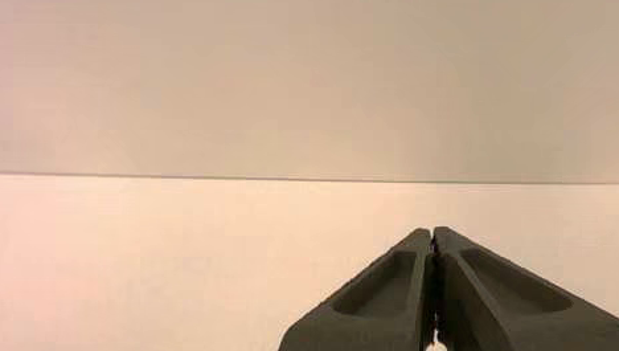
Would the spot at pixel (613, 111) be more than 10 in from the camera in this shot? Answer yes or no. yes
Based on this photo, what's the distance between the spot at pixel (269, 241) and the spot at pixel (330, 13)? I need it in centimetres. 24.3 cm
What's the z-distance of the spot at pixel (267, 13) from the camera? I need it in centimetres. 55.0 cm
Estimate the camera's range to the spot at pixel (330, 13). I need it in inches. 21.0 in
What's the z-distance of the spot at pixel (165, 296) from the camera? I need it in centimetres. 58.5 cm
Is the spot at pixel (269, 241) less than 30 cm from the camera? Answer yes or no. no
